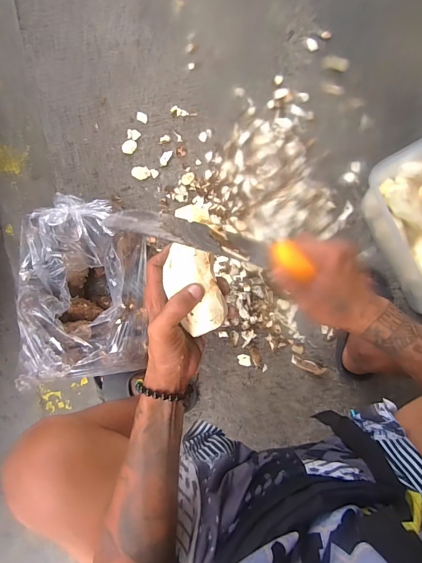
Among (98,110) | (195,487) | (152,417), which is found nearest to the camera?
(152,417)

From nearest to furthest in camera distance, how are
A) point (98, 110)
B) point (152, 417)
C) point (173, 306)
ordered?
point (173, 306) → point (152, 417) → point (98, 110)

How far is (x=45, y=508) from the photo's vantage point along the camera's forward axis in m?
0.331

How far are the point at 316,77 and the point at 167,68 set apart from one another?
368 millimetres

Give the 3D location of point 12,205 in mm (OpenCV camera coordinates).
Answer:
(-502, -191, 852)

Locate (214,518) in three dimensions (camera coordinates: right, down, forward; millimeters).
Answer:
(5, 273, 388)

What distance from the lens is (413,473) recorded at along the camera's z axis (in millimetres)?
416

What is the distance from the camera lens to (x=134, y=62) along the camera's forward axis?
849 mm

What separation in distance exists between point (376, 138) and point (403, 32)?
0.863ft

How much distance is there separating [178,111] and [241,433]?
785 mm

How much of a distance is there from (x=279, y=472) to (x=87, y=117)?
878mm

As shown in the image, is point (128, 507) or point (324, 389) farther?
point (324, 389)

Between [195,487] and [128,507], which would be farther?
[195,487]

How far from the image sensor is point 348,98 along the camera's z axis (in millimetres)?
825

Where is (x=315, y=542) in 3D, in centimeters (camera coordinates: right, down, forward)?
(10.9, 27.3, 35.3)

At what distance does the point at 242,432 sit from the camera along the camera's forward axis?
30.15 inches

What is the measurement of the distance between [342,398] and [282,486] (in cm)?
41.6

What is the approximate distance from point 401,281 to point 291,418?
1.285 ft

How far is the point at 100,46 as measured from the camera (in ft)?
2.821

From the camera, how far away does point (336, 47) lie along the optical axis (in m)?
0.828

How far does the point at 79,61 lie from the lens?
0.865m

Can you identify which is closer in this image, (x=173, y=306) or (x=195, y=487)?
(x=173, y=306)

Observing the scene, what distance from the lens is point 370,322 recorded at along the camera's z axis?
0.344 meters
